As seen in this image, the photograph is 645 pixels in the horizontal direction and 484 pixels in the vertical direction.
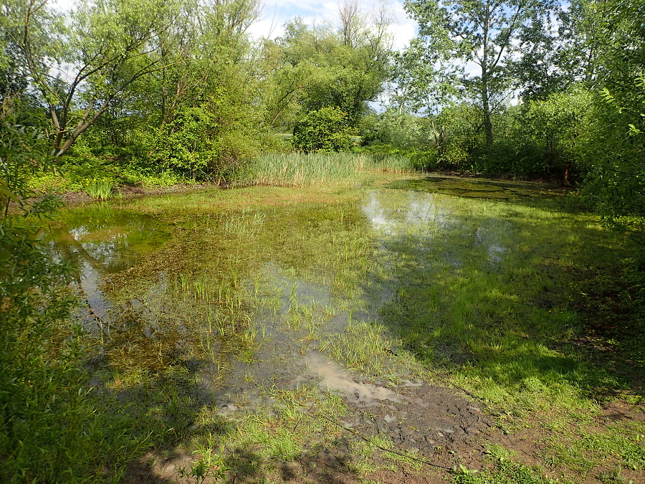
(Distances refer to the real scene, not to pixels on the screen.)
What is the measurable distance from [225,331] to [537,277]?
5.49m

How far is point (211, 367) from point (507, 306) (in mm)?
4298

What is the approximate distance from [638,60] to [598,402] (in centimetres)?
538

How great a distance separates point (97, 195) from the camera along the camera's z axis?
12.9 m

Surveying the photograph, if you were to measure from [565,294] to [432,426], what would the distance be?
4.08m

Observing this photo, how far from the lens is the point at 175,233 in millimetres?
9219

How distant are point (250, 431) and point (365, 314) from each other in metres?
2.65

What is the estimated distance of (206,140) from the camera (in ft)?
51.2

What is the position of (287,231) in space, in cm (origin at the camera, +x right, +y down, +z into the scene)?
(-93, -27, 986)

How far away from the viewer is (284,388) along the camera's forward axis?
3.70 m

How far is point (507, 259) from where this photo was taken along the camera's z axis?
7758mm

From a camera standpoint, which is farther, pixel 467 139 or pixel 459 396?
pixel 467 139

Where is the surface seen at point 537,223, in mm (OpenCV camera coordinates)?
(6439, -557, 11047)

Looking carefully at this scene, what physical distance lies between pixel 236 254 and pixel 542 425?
613 cm

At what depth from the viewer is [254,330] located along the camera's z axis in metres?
4.83

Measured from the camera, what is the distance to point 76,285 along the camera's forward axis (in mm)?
5961

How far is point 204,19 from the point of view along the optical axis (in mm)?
16891

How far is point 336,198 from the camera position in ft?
49.4

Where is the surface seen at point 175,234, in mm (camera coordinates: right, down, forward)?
(-3647, -195, 9148)

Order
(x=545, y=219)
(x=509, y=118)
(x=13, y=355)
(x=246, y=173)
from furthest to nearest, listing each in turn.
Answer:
(x=509, y=118) > (x=246, y=173) > (x=545, y=219) > (x=13, y=355)

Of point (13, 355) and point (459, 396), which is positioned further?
point (459, 396)

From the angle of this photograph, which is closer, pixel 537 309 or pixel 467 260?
pixel 537 309

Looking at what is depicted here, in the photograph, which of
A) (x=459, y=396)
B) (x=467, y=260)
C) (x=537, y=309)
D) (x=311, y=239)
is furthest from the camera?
(x=311, y=239)
